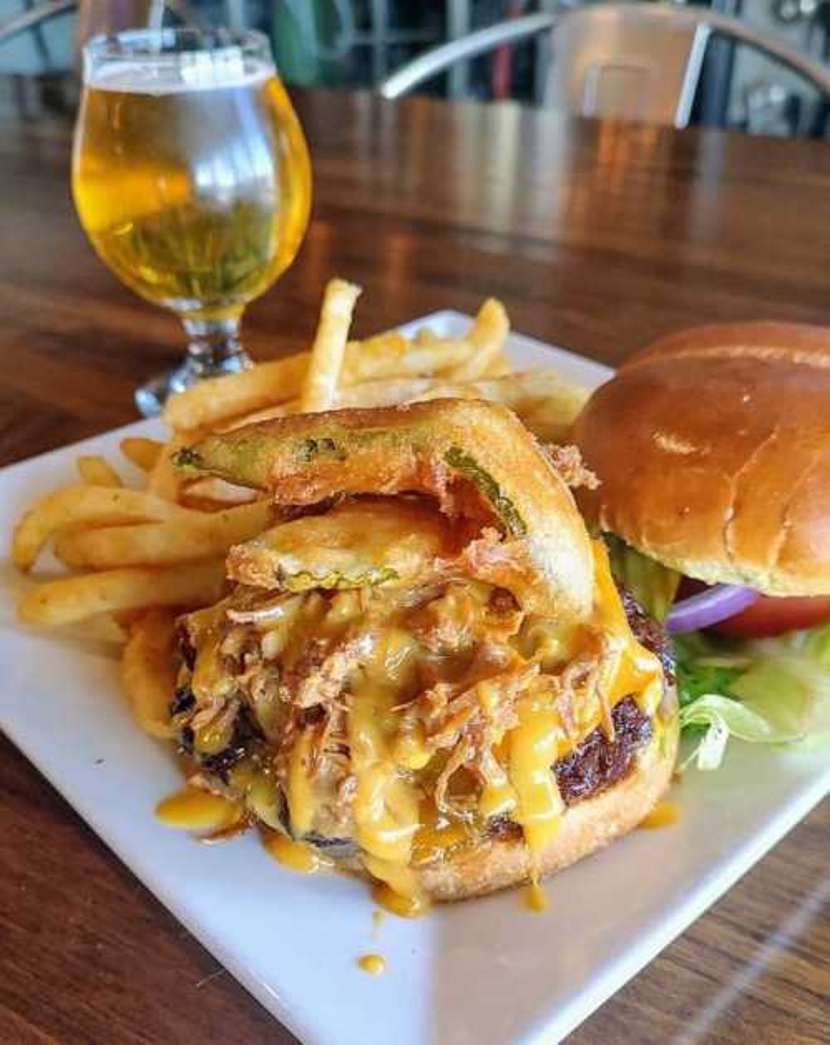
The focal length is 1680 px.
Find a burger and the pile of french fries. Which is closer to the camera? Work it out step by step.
Burger: pixel (422, 655), depth ≈ 41.0 cm
Pile of french fries: pixel (213, 514), depth ≈ 48.7 cm
Depths: 41.0 < 48.7
Closer to the camera: burger
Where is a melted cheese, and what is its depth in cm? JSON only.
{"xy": [409, 750], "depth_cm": 39.6}
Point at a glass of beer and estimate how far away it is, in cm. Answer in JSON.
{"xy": [190, 180], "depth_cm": 58.5}
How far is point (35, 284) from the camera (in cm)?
77.7
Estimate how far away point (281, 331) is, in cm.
71.1
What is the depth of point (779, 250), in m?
0.784
